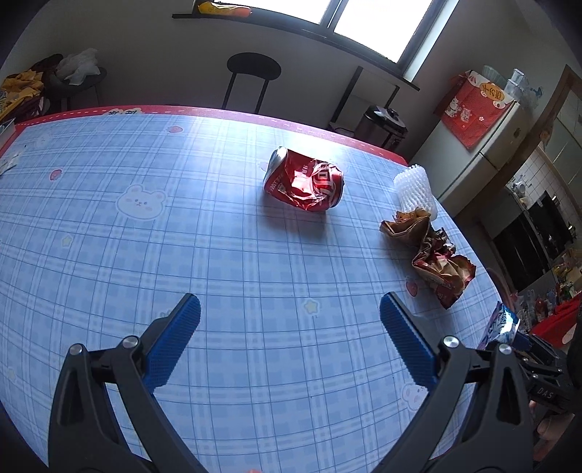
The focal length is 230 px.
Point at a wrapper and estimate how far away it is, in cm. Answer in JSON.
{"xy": [432, 254], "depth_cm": 28.0}
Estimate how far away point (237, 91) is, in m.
1.006
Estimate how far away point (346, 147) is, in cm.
45.5
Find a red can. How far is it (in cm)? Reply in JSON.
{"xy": [305, 179], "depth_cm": 29.2}
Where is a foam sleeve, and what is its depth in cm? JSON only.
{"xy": [415, 189], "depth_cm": 35.2}
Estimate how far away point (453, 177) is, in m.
1.257
